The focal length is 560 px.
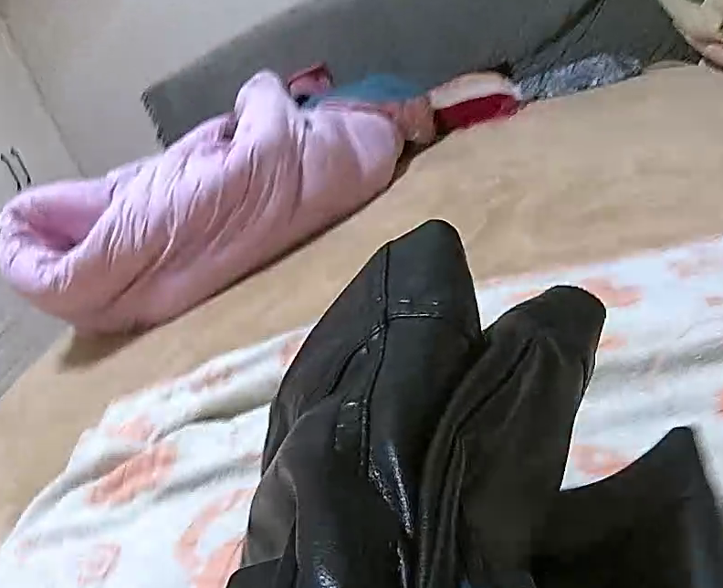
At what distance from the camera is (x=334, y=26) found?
197.0cm

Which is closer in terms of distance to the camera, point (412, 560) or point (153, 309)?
point (412, 560)

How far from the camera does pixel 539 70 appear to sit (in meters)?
1.752

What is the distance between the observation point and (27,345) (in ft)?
7.691

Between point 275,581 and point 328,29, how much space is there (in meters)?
2.185

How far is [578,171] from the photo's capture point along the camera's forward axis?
2.949 ft

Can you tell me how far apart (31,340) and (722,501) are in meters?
2.773

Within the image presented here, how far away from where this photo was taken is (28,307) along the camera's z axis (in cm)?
239.7

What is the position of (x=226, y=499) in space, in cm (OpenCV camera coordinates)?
(-12.6, 18.6, 48.0)

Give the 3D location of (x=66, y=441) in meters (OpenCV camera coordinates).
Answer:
(-0.492, 0.227, 0.812)

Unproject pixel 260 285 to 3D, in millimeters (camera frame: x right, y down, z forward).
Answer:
(-189, -19, 1046)

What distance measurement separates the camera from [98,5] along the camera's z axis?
2.345m

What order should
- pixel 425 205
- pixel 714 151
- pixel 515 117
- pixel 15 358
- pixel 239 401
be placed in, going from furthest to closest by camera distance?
pixel 15 358
pixel 515 117
pixel 425 205
pixel 714 151
pixel 239 401

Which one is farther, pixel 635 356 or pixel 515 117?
pixel 515 117

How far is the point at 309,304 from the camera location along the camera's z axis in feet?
2.786

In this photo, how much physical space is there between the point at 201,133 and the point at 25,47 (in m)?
2.296

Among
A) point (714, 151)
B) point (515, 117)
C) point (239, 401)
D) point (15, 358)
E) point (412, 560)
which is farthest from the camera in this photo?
point (15, 358)

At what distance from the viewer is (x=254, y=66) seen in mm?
2134

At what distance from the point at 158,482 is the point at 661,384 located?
49.6 cm

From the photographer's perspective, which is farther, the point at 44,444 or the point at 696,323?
the point at 44,444

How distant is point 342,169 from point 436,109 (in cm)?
55.3

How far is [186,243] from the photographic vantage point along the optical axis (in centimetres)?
108.5

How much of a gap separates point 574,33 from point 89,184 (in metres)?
1.558
